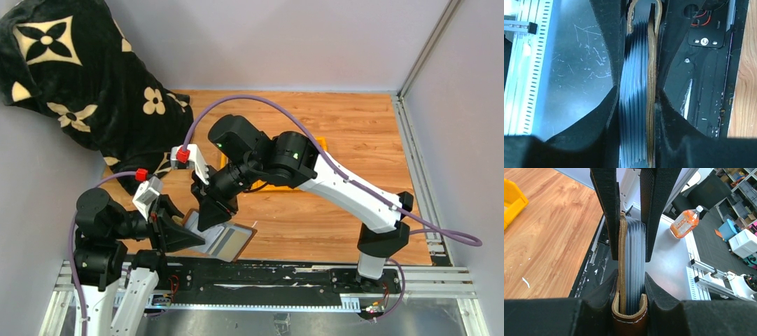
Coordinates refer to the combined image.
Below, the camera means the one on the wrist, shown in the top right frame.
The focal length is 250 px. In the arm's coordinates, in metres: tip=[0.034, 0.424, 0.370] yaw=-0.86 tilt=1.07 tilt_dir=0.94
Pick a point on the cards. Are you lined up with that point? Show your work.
Cards: pixel (633, 95)
Where the gripper would land, going straight down: (716, 96)
Error right in the picture: about 0.007 m (as if seen from straight overhead; perspective puts the point's pixel left of the landing spot)
Error up in the picture: about -0.003 m
Picture right, in the arm's axes = (cos(yaw), sin(yaw)) = (cos(-0.86), sin(-0.86)) = (0.652, -0.758)
Picture up, in the arm's axes = (-sin(yaw), cos(yaw)) = (0.758, 0.652)
Move = error right * picture right + error up * picture up = 0.007 * (0.652, -0.758) + (-0.003) * (0.758, 0.652) = (0.002, -0.007) m
New position = tip + move = (0.034, 0.424) + (0.002, -0.007) = (0.036, 0.417) m
Length of the move = sqrt(0.002^2 + (-0.007)^2) = 0.007 m
Lined up (within 0.02 m)? 0.007 < 0.02, so yes
